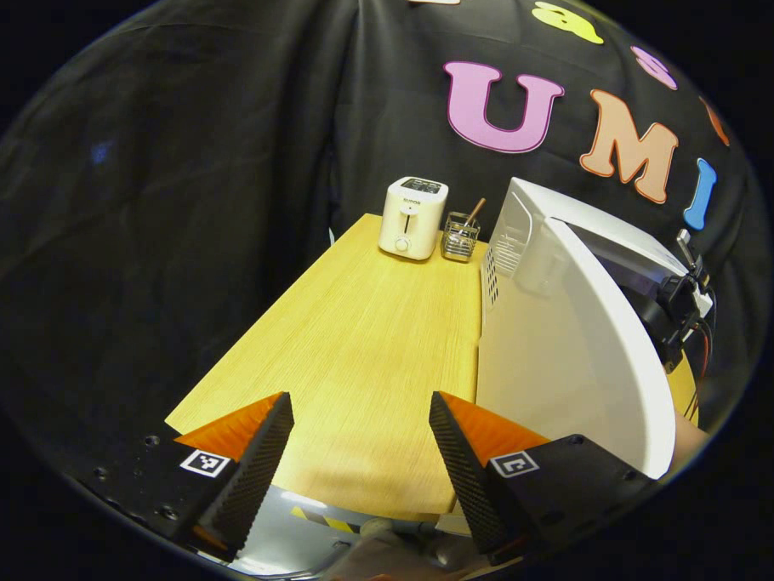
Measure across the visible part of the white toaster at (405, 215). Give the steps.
Real size ≈ 12.0 cm
Endpoints: (384, 210), (439, 224)
Size in pixels = sqrt((439 - 384)^2 + (224 - 210)^2) = 57 px
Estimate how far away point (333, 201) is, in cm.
82.1
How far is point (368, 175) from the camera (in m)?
0.752
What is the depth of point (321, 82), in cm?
53.7
